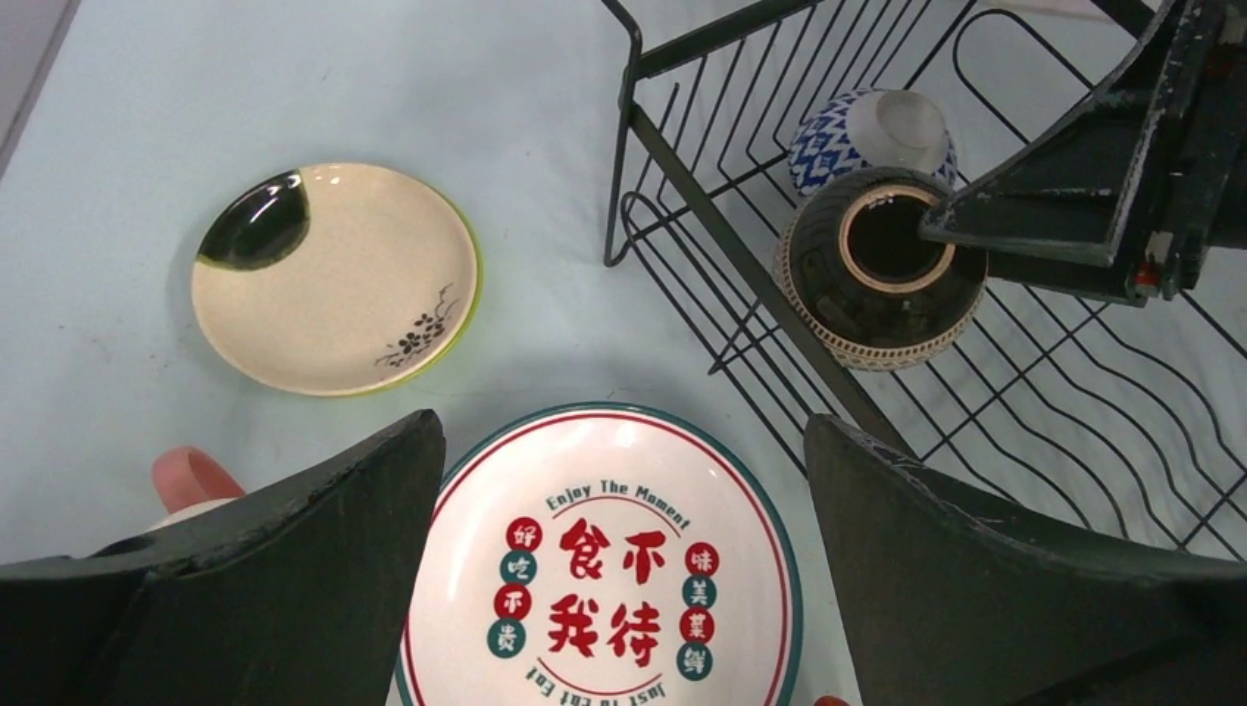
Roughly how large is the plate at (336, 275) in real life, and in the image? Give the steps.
True size: about 15.5 cm
Edge pixels: (191, 279), (480, 279)
Size in the image = 480 - 191 = 289 px
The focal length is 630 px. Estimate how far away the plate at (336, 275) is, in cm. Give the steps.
Distance = focal length * true size / size in the image = 630 * 15.5 / 289 = 33.8 cm
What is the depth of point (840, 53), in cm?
47.5
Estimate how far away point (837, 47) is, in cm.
51.4
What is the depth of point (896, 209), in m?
0.301
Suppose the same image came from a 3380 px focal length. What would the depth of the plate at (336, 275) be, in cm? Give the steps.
Distance = focal length * true size / size in the image = 3380 * 15.5 / 289 = 181.3 cm
